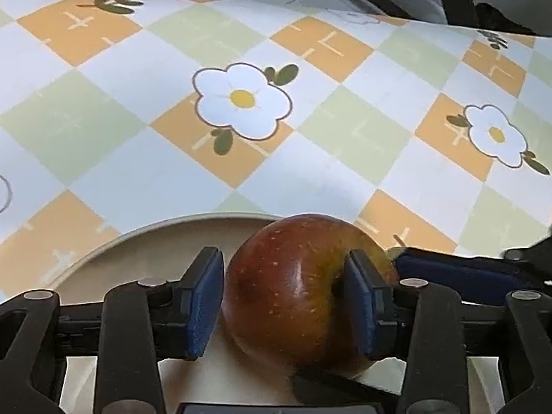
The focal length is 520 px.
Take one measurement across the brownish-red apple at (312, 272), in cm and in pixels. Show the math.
Physical span ≈ 5.2 cm
Edges: (282, 364), (331, 217)
Apparent span = √((331 − 282)² + (364 − 217)²) = 155 px
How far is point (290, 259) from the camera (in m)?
0.16
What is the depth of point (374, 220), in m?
0.26
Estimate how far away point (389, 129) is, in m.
0.31
